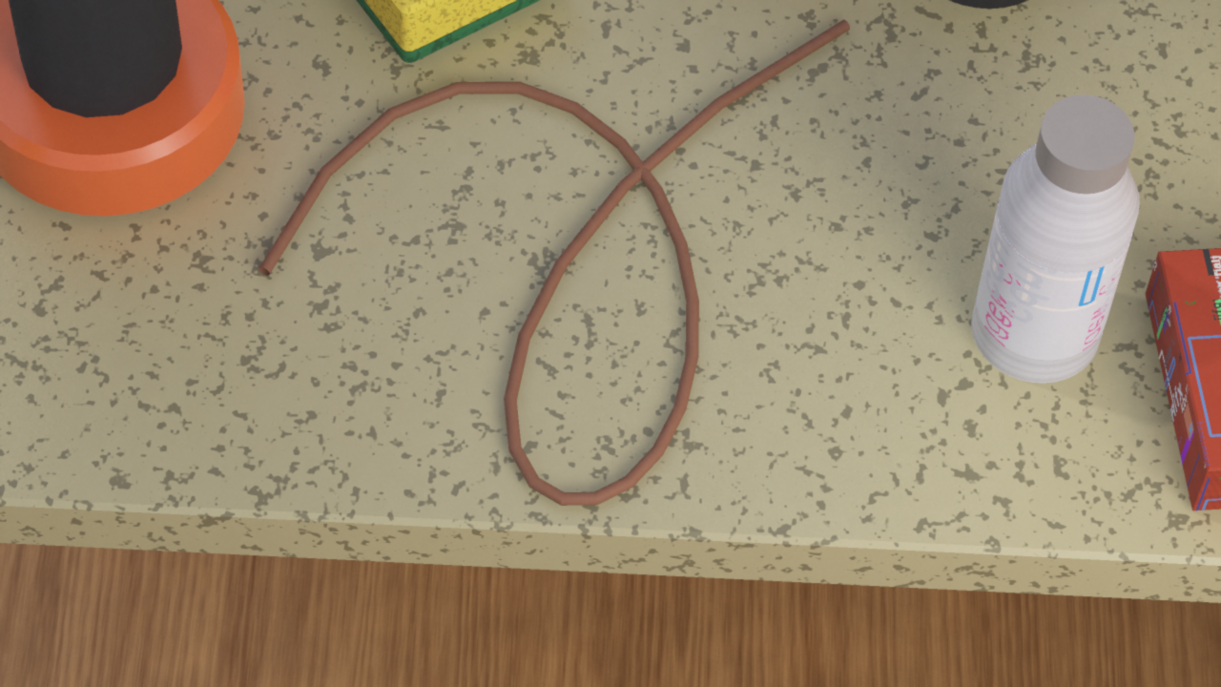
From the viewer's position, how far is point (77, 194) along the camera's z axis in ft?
3.621

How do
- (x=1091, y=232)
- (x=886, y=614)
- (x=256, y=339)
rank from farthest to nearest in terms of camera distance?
(x=886, y=614) → (x=256, y=339) → (x=1091, y=232)

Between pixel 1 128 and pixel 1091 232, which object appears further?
pixel 1 128

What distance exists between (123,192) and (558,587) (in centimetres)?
80.8

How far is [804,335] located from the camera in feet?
3.612

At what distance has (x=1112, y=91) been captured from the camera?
1163 millimetres

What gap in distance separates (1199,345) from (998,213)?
8.7 centimetres

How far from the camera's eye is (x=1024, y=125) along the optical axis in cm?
115.3

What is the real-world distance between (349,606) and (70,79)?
2.690 ft

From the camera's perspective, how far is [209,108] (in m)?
1.104

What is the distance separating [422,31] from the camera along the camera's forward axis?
1.147m

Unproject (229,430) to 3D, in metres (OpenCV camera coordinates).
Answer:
(-0.130, 0.030, 1.073)

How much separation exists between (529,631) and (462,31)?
29.61 inches

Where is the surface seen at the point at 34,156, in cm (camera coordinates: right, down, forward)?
(-20.0, -6.5, 109.3)

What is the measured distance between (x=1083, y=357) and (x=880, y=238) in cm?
8.7

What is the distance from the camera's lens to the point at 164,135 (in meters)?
1.096

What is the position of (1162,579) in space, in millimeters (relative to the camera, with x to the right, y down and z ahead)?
(187, 80, 1068)

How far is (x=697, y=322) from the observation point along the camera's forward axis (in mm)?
1098

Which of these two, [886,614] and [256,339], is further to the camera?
[886,614]

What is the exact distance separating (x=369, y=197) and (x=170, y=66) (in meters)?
0.085

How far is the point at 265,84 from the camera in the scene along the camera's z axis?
45.38 inches

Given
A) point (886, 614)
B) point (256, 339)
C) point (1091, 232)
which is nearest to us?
point (1091, 232)
